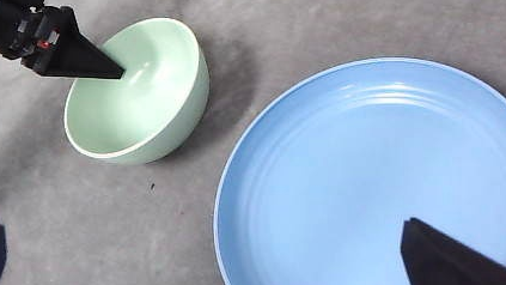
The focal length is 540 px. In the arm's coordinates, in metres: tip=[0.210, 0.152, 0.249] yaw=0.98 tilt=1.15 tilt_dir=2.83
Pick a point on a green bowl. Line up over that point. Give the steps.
Green bowl: pixel (130, 120)
Spot straight below the gripper: below the picture
Error right in the picture ≈ -0.202 m
Error up in the picture ≈ 0.255 m
Picture right, in the arm's axes = (cos(yaw), sin(yaw)) = (cos(0.98), sin(0.98)) = (0.557, 0.830)
Picture up, in the arm's axes = (-sin(yaw), cos(yaw)) = (-0.830, 0.557)
Move = error right × picture right + error up × picture up = -0.202 × (0.557, 0.830) + 0.255 × (-0.830, 0.557) = (-0.324, -0.026) m
Target = tip + move = (0.210, 0.152) + (-0.324, -0.026) = (-0.114, 0.126) m
Distance to move = √((-0.324)² + (-0.026)²) = 0.325 m
Lined up to begin with (within 0.02 m)? 0.325 ≥ 0.02, so no
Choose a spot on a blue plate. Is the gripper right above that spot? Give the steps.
Blue plate: pixel (376, 144)
Spot straight below the gripper: below the picture
Error right in the picture ≈ 0.005 m
Error up in the picture ≈ 0.155 m
Picture right, in the arm's axes = (cos(yaw), sin(yaw)) = (cos(0.98), sin(0.98)) = (0.557, 0.830)
Picture up, in the arm's axes = (-sin(yaw), cos(yaw)) = (-0.830, 0.557)
Move = error right × picture right + error up × picture up = 0.005 × (0.557, 0.830) + 0.155 × (-0.830, 0.557) = (-0.126, 0.090) m
Target = tip + move = (0.210, 0.152) + (-0.126, 0.090) = (0.084, 0.242) m
Distance to move = √((-0.126)² + 0.090²) = 0.155 m
Lined up (within 0.02 m)? 0.155 ≥ 0.02, so no
